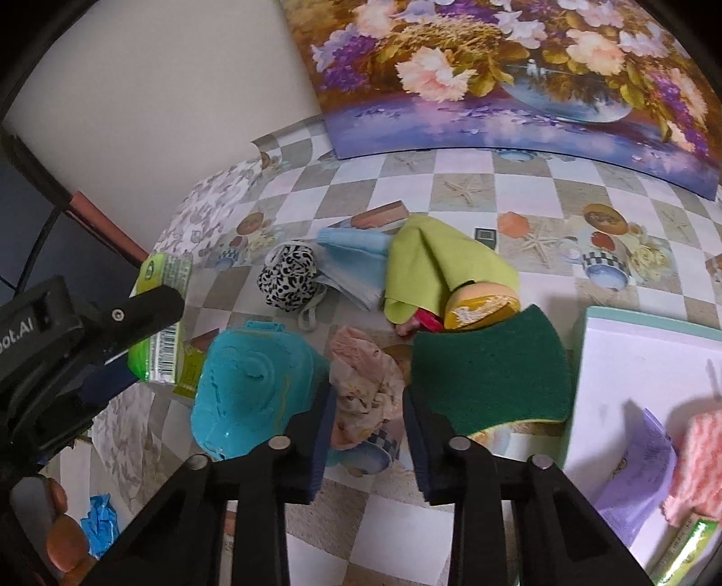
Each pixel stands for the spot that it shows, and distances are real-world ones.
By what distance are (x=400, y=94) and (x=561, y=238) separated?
240mm

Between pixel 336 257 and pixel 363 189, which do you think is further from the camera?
pixel 363 189

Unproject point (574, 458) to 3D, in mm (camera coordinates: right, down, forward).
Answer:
(138, 93, 127)

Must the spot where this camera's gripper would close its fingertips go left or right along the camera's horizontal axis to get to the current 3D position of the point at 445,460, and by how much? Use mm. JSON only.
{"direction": "right", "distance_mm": 23}

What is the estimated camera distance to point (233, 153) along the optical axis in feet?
1.59

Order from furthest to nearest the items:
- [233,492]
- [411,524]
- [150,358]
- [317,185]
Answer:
[317,185] → [411,524] → [150,358] → [233,492]

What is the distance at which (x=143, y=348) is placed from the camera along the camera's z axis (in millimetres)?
101

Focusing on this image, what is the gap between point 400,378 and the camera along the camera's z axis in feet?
0.57

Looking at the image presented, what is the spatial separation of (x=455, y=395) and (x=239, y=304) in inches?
9.84

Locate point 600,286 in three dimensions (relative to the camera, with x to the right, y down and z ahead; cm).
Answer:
(19.0, -2.5, 16.4)

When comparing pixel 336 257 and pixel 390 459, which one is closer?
pixel 390 459

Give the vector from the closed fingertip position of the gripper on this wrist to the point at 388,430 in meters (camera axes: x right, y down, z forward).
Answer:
(0.015, 0.044, 0.057)

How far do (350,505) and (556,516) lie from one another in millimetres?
165

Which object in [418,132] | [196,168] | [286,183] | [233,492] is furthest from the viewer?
[196,168]

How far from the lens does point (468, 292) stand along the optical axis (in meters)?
0.15

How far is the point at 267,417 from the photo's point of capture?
12.3 centimetres

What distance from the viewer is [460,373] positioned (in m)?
0.16

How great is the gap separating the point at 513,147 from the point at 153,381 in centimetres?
39.1

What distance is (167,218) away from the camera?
0.79m

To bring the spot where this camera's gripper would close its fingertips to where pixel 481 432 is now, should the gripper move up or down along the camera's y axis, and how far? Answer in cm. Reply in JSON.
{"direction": "down", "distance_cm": 3.8}

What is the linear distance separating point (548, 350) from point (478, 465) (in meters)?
0.11

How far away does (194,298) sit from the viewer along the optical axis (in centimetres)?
33.7

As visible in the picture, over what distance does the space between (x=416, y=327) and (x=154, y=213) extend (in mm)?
1106

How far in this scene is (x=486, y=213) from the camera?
229mm

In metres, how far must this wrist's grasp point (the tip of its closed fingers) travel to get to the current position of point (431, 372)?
0.05

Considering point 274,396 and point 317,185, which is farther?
point 317,185

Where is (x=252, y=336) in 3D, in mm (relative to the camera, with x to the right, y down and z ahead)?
(-63, 11, 147)
